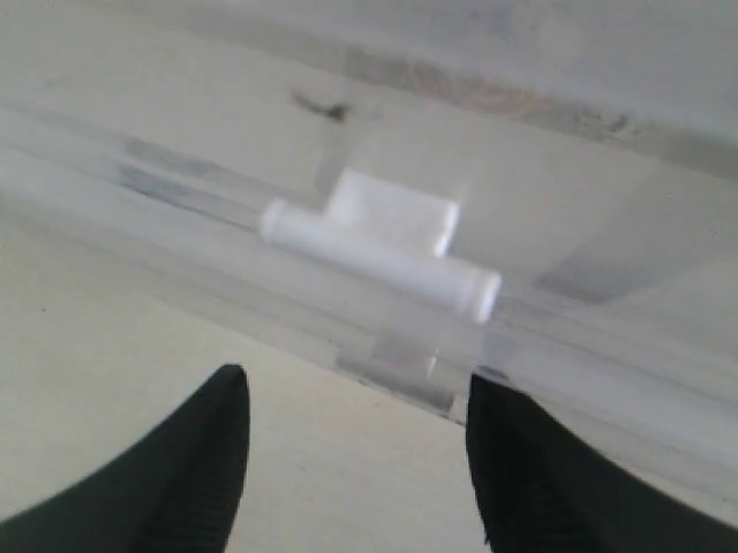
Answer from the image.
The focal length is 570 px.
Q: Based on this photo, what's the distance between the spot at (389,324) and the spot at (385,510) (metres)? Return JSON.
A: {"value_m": 0.052}
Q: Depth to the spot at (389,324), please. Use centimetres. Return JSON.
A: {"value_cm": 17.6}
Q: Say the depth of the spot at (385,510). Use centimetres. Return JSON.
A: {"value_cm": 15.7}
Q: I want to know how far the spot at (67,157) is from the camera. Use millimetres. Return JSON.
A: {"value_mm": 198}
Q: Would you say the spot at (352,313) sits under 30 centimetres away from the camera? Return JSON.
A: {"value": true}
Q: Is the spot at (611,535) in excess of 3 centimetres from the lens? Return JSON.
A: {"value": true}
